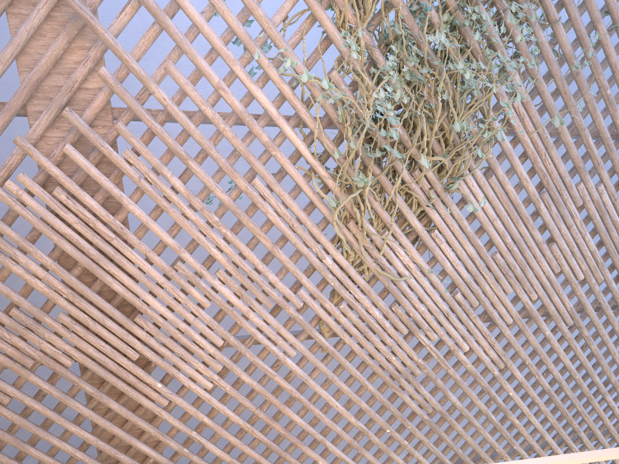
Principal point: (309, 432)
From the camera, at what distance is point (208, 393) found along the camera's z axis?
6.46 ft

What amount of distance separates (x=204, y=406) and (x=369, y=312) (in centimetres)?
179

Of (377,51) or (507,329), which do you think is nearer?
(377,51)

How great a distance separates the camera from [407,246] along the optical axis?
200 centimetres

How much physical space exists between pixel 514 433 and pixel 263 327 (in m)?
3.06

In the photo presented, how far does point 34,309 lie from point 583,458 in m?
1.67

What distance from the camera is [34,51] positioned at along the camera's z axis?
57.8 inches

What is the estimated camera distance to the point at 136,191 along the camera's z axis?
5.48 feet

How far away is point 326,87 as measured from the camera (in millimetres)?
1604

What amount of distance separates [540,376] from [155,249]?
75.1 inches

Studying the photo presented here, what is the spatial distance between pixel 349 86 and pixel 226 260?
2.46 feet

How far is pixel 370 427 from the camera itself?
235 centimetres

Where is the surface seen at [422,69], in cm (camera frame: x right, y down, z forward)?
(40, -128, 176)

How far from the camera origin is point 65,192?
1.56 metres

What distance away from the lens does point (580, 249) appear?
7.57 feet

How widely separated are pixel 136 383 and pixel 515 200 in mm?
1721

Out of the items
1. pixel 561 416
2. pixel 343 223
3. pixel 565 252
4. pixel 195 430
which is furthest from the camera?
pixel 561 416

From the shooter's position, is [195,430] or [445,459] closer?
[195,430]

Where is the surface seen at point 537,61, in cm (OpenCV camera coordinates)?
(85, -138, 186)

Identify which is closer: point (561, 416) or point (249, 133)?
point (249, 133)

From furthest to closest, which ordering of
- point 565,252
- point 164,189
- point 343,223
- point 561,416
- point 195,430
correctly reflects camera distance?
1. point 561,416
2. point 565,252
3. point 195,430
4. point 343,223
5. point 164,189

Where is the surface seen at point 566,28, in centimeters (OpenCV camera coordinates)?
(100, -158, 194)

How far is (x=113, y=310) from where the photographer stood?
1.73m
